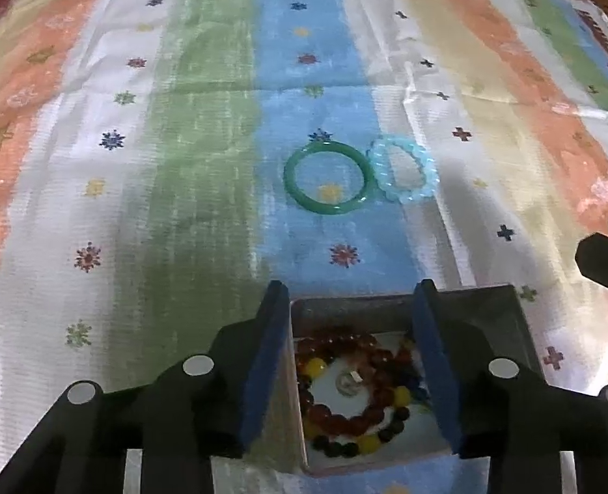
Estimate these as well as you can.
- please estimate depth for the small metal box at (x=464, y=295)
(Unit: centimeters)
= 22.4
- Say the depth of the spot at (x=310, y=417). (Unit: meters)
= 0.232
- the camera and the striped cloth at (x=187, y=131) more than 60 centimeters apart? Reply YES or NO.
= NO
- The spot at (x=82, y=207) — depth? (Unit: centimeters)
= 27.6
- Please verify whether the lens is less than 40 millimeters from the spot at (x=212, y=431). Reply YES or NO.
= NO
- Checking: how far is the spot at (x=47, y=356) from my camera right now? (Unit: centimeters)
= 21.8
